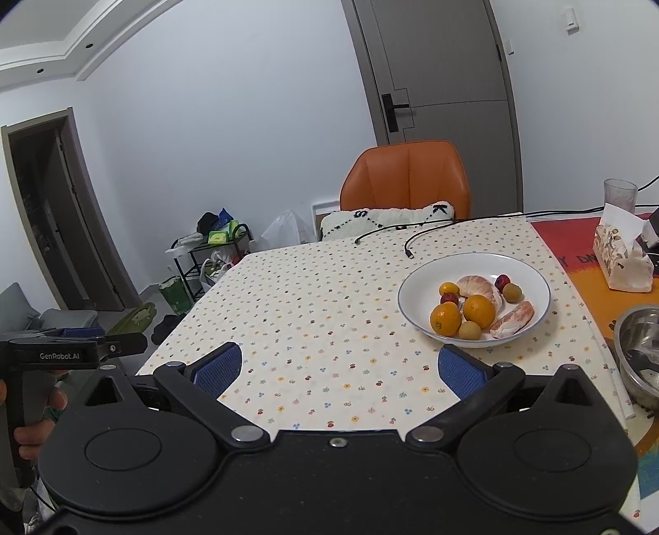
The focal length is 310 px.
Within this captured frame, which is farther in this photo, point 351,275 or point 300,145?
point 300,145

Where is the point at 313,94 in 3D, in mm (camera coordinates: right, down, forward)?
(-156, -1081, 1650)

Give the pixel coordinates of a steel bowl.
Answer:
(634, 346)

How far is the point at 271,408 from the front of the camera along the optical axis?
33.0cm

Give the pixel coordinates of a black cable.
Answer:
(409, 253)

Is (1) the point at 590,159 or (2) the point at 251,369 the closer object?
(2) the point at 251,369

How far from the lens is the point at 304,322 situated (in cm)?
47.2

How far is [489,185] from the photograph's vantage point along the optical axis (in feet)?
5.64

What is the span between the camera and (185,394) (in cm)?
6.9

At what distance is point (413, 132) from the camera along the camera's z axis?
1660mm

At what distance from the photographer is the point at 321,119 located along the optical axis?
172.3 centimetres

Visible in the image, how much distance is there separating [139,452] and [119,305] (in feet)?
10.80

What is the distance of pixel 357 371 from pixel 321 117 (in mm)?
1730

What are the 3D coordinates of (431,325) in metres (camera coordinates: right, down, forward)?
(0.113, 0.065, 0.359)

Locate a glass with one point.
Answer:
(620, 196)

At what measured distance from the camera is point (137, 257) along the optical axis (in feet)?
8.22

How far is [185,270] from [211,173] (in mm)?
826

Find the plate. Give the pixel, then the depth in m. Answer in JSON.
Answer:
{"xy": [531, 272], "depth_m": 0.374}

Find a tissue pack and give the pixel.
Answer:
(622, 264)

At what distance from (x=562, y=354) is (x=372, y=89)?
68.51 inches

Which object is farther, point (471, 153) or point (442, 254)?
point (471, 153)

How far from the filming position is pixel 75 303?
2.60 metres

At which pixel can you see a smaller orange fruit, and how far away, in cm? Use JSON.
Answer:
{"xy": [448, 287], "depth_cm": 42.1}
